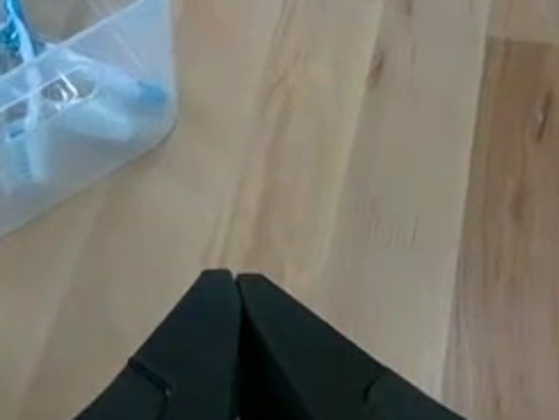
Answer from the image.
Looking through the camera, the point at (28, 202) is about 0.28 m away.
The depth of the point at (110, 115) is 0.28 m.
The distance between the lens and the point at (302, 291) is 0.27 m.
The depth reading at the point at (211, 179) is 0.29 m.
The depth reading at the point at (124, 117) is 0.28 m.
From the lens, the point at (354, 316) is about 0.26 m away.
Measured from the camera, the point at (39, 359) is 0.26 m away.
